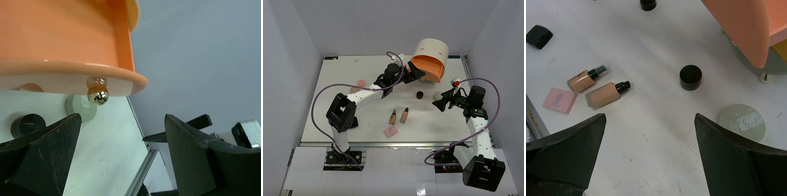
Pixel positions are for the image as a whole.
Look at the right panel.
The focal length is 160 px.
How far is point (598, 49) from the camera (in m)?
0.433
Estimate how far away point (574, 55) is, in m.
0.439
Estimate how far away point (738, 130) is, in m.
0.273
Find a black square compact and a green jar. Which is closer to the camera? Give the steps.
Black square compact: pixel (539, 35), depth ≈ 46.1 cm
Green jar: pixel (742, 122), depth ≈ 27.7 cm
Compare the depths: 27.7 < 46.1
Closer: green jar
